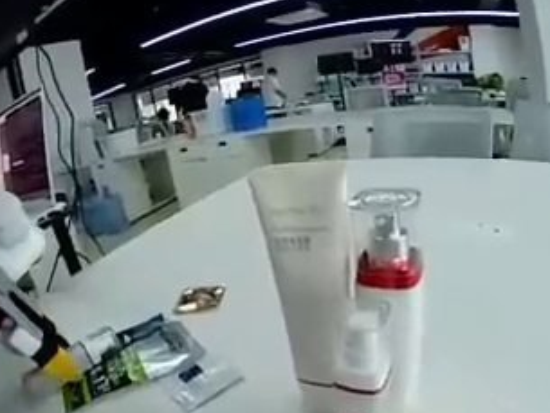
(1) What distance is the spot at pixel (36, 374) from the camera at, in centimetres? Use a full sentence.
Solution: Looking through the camera, the spot at pixel (36, 374) is about 31.1 centimetres away.
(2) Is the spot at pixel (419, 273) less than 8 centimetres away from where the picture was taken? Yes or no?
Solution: No.
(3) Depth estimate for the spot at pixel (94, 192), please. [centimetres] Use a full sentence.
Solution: The z-distance from the camera to the spot at pixel (94, 192) is 364.6 centimetres.
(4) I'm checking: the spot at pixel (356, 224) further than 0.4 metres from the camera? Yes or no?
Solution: No.
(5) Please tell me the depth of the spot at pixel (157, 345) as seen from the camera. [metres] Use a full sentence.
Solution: In this image, the depth of the spot at pixel (157, 345) is roughly 0.377 metres.
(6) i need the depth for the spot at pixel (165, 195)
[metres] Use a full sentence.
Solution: The distance from the camera to the spot at pixel (165, 195) is 4.006 metres.
